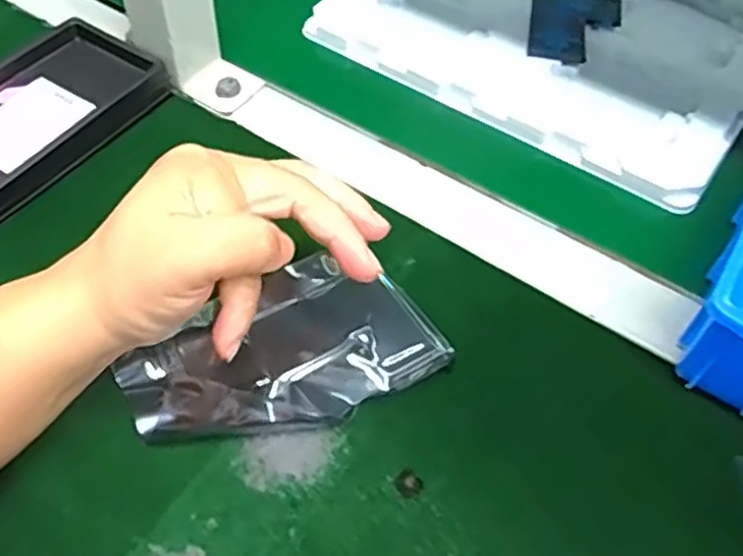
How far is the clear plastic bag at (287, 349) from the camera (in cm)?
33.8
